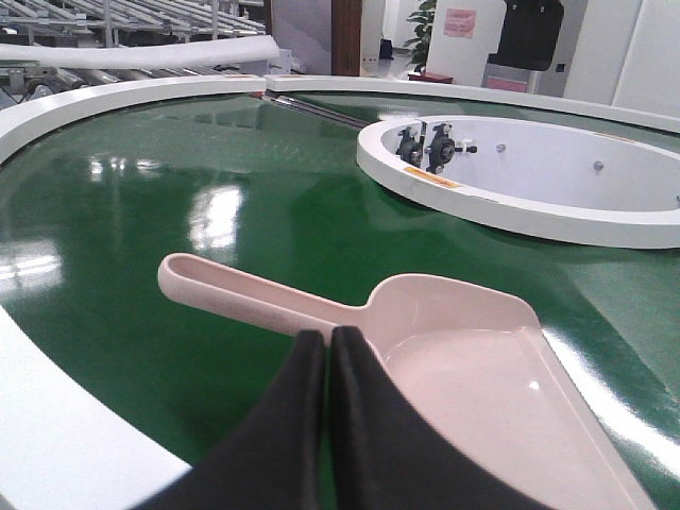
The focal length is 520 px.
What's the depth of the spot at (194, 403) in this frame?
32.8 cm
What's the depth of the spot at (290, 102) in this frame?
132.0 cm
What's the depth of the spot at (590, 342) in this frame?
43.3 cm
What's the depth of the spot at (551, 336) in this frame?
43.7 cm
